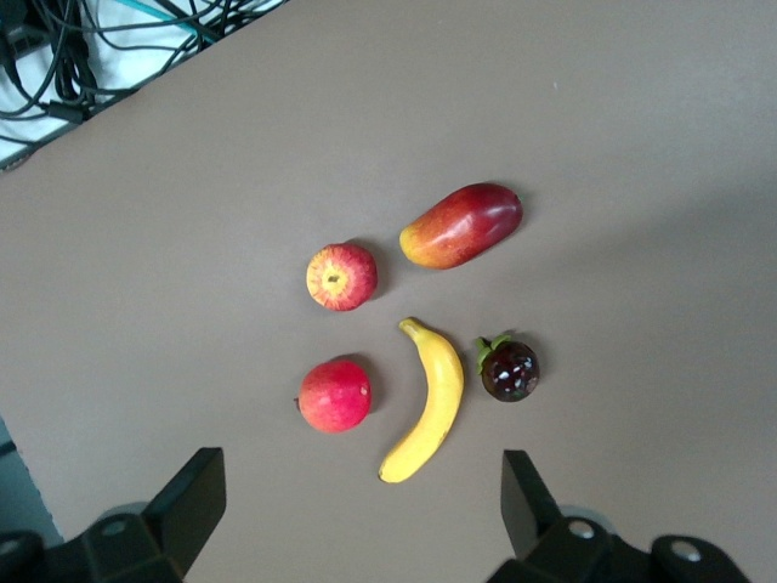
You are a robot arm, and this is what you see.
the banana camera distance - 19.6 in
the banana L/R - right
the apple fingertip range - 12.3 in
